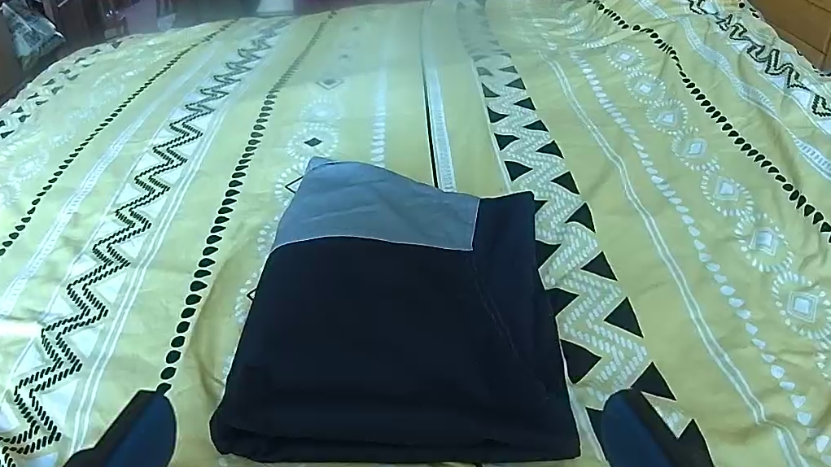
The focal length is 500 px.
Query: how far is the navy garment seen at (375, 351) from the yellow patterned bedspread seen at (750, 255) in real life
In millimetres, please. Answer in a sentence.
Result: The segment joining the yellow patterned bedspread seen at (750, 255) and the navy garment seen at (375, 351) has a length of 430 millimetres.
Query: For my lab report, what is the width of the navy garment seen at (375, 351) in millimetres? Answer in a sentence.
Result: Edge to edge, the navy garment seen at (375, 351) spans 258 millimetres.
Query: Ranking the yellow patterned bedspread and the navy garment seen at (375, 351) by distance from the camera, which comes out farther? Answer in a sentence.
Result: When the yellow patterned bedspread and the navy garment seen at (375, 351) are compared by camera distance, the farther is the yellow patterned bedspread.
